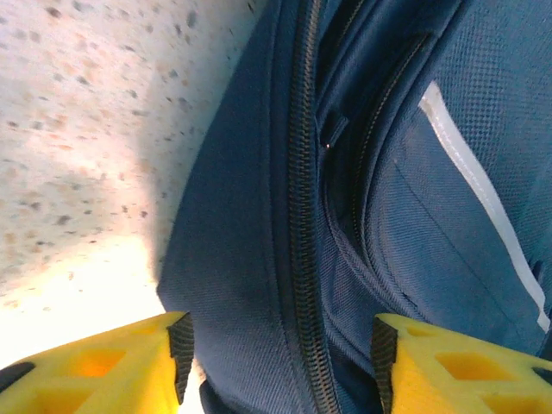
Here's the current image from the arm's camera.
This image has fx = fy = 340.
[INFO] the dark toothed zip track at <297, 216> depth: 8.9 cm
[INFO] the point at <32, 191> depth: 9.3 cm
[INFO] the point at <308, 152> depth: 9.1 cm
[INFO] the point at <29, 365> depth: 6.3 cm
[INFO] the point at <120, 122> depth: 10.5 cm
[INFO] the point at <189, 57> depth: 11.5 cm
